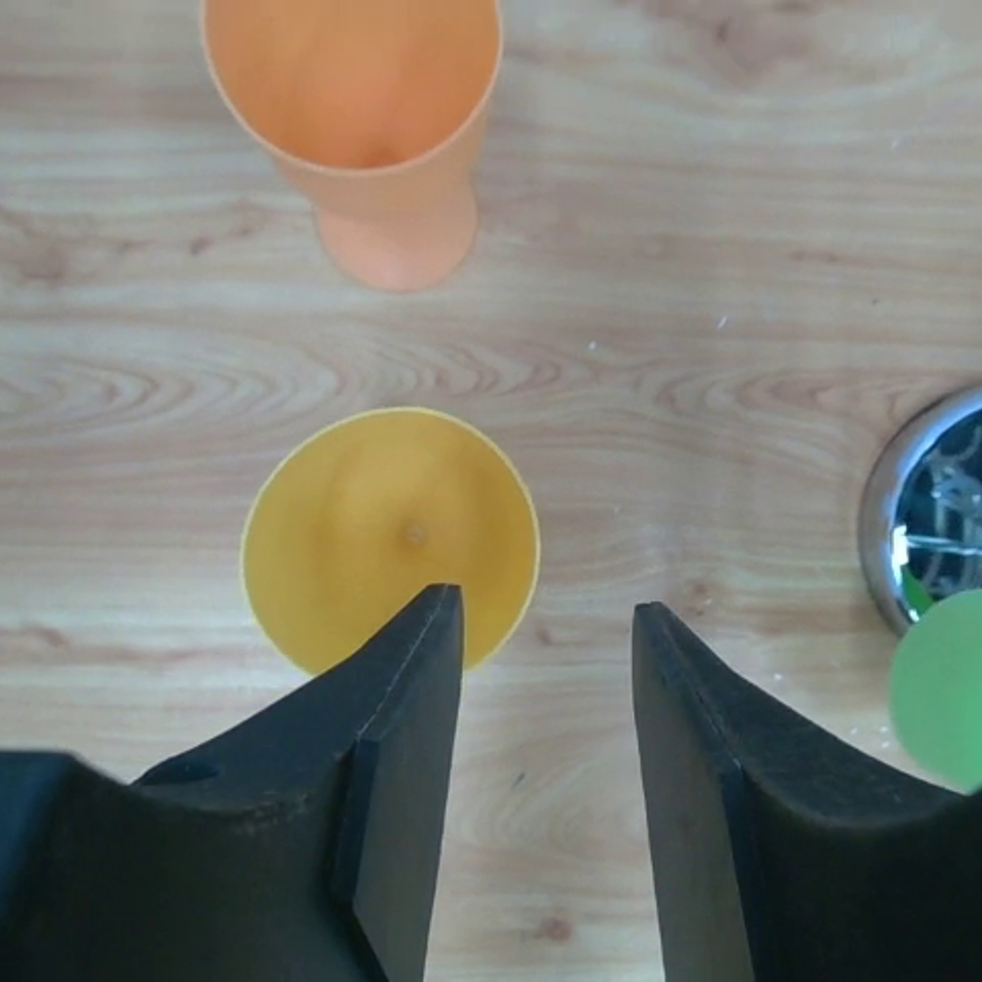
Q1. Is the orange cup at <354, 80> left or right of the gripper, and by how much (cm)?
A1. 7.4 left

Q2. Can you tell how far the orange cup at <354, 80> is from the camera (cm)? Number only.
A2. 32.0

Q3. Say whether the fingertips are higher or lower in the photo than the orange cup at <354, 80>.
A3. lower

